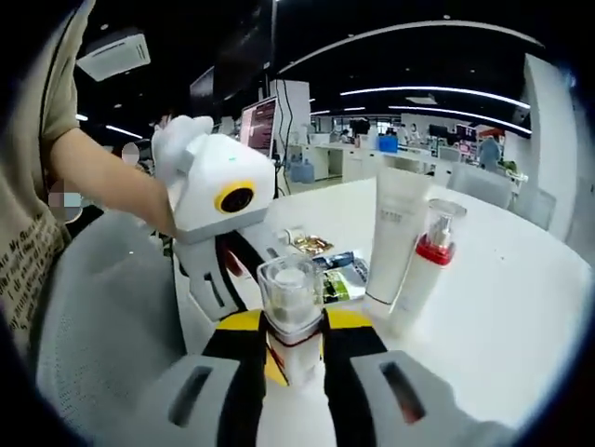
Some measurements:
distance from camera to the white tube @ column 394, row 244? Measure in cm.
~18.0 centimeters

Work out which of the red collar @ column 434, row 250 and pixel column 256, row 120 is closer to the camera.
the red collar @ column 434, row 250

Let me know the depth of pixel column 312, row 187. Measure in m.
~3.511 meters

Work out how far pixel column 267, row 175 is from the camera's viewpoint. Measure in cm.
~12.0 centimeters

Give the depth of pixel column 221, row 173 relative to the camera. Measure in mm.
~100 millimeters

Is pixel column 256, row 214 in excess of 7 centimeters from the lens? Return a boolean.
true

